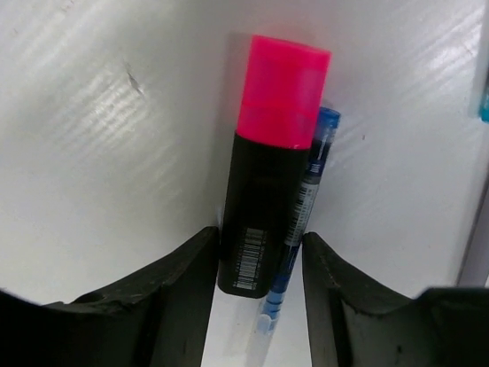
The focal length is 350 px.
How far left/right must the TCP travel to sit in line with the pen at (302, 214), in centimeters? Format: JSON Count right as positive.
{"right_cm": 1.8}
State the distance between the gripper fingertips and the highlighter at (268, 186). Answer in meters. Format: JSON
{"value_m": 0.031}
